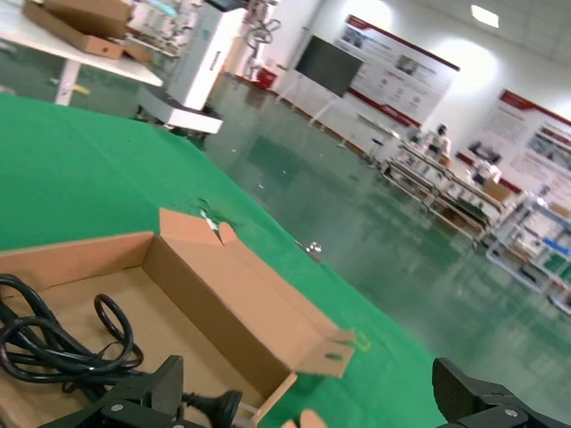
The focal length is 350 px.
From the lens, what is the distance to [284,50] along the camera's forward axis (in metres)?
6.886

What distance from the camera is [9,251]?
29.5 centimetres

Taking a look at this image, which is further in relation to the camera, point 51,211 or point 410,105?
point 410,105

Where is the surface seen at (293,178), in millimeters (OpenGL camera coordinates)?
(67, 443, -4124)

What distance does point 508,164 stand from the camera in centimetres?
586.8

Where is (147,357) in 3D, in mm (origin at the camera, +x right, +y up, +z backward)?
(-138, -139, -343)

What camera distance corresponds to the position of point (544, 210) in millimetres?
5467

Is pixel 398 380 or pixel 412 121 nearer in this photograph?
pixel 398 380

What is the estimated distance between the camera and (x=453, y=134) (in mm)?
6147

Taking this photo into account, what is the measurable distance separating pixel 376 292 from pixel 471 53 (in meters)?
5.298

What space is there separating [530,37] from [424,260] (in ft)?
14.605

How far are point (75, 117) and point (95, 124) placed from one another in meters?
0.040

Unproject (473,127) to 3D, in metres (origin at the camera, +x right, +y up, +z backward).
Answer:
(3.233, 1.540, -6.033)

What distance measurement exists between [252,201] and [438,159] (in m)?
5.980

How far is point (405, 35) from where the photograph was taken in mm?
6334

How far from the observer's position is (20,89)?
7.358 ft

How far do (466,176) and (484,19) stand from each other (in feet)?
8.750

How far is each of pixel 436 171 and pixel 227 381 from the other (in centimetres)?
636.1

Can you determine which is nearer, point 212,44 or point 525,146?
point 212,44

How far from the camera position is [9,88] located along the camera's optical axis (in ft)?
7.123

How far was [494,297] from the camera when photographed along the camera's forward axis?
4303 millimetres

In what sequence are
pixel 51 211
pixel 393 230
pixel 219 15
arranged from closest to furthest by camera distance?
pixel 51 211 < pixel 219 15 < pixel 393 230

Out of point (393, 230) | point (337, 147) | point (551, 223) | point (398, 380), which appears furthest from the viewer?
point (337, 147)
